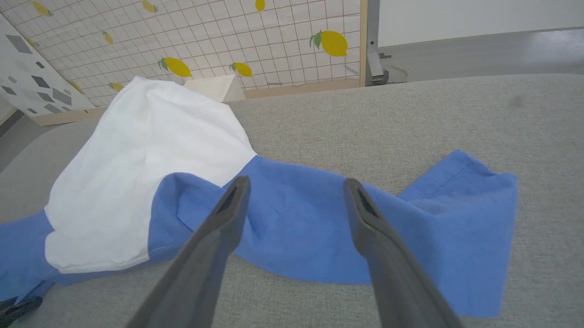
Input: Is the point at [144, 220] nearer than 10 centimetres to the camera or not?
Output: no
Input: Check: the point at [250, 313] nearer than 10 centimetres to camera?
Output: no
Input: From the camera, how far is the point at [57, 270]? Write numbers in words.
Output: twenty-one centimetres
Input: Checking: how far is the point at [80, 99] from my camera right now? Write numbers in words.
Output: one hundred ten centimetres
